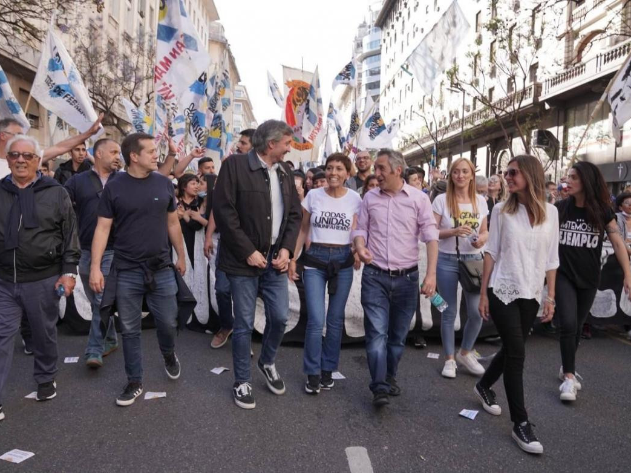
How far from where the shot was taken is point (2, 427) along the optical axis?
3.54 meters

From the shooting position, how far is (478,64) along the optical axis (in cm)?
3776

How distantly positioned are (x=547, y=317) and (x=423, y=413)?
112 cm

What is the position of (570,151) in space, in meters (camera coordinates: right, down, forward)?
(12.70, -4.23, 27.28)

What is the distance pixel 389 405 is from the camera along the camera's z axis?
4140mm

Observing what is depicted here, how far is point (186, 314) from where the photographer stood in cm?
458

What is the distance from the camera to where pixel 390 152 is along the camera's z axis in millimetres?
4214

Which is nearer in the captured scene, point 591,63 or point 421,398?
point 421,398

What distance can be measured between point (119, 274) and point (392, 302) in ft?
6.89

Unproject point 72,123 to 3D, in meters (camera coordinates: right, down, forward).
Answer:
(-2.96, -1.37, 6.59)

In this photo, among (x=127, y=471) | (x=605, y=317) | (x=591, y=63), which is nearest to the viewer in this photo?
(x=127, y=471)

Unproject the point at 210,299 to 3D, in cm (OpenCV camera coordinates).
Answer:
(-123, 74, 640)

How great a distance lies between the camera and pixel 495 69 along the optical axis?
118ft

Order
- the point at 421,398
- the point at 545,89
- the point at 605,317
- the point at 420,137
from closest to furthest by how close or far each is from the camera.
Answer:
the point at 421,398, the point at 605,317, the point at 545,89, the point at 420,137

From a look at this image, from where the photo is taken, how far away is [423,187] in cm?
1291

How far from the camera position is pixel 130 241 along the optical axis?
4.04 metres

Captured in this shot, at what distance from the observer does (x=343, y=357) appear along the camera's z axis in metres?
5.45

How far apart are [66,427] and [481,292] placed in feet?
9.65

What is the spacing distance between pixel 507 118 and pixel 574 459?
32.9 meters

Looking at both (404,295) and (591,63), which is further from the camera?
(591,63)

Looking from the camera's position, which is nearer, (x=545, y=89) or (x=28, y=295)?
(x=28, y=295)

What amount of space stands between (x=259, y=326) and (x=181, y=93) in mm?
3845

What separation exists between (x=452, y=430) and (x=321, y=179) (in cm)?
461
